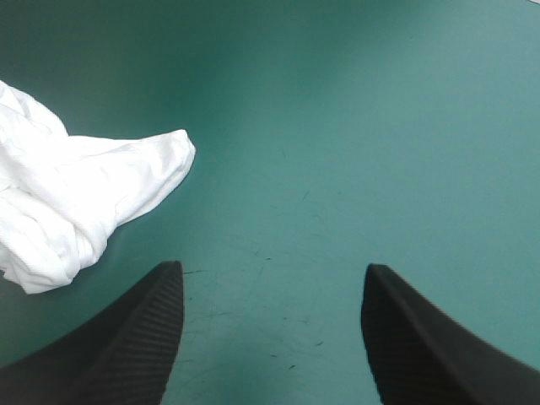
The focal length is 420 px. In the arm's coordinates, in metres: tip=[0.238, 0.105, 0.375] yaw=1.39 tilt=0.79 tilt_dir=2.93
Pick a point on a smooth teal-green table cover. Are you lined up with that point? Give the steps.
Smooth teal-green table cover: pixel (364, 132)
Going straight down, the gripper lands at: (256, 348)
Gap right in the picture ≈ 0.119 m
Gap up in the picture ≈ 0.236 m
Picture right, in the arm's axes = (cos(yaw), sin(yaw)) = (cos(1.39), sin(1.39)) = (0.180, 0.984)
Picture up, in the arm's axes = (-sin(yaw), cos(yaw)) = (-0.984, 0.180)
Move = gap right × picture right + gap up × picture up = 0.119 × (0.180, 0.984) + 0.236 × (-0.984, 0.180) = (-0.211, 0.160) m
Goal = tip + move = (0.238, 0.105) + (-0.211, 0.160) = (0.027, 0.265) m
Length of the move = √((-0.211)² + 0.160²) = 0.265 m
Lined up (within 0.02 m)? 0.265 ≥ 0.02, so no
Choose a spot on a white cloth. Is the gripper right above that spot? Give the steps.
White cloth: pixel (70, 189)
Going straight down, the gripper lands at: (256, 348)
Gap right in the picture ≈ -0.194 m
Gap up in the picture ≈ 0.147 m
Picture right, in the arm's axes = (cos(yaw), sin(yaw)) = (cos(1.39), sin(1.39)) = (0.180, 0.984)
Picture up, in the arm's axes = (-sin(yaw), cos(yaw)) = (-0.984, 0.180)
Move = gap right × picture right + gap up × picture up = -0.194 × (0.180, 0.984) + 0.147 × (-0.984, 0.180) = (-0.180, -0.164) m
Goal = tip + move = (0.238, 0.105) + (-0.180, -0.164) = (0.058, -0.059) m
Length of the move = √((-0.180)² + (-0.164)²) = 0.244 m
Lined up (within 0.02 m)? 0.244 ≥ 0.02, so no
